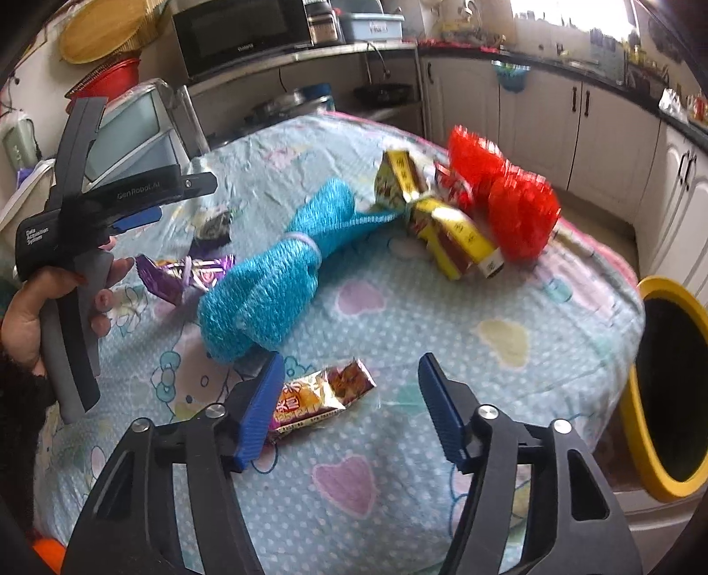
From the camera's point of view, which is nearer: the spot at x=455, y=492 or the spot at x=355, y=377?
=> the spot at x=455, y=492
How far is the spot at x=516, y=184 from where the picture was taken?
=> approximately 6.2 inches
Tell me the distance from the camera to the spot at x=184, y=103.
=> approximately 20.4 inches
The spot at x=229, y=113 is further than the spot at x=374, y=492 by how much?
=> approximately 32.7 inches
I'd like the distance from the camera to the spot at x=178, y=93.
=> approximately 19.4 inches
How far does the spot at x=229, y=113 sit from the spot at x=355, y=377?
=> approximately 50.1 inches
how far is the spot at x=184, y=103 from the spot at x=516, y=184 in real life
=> approximately 32.5 inches
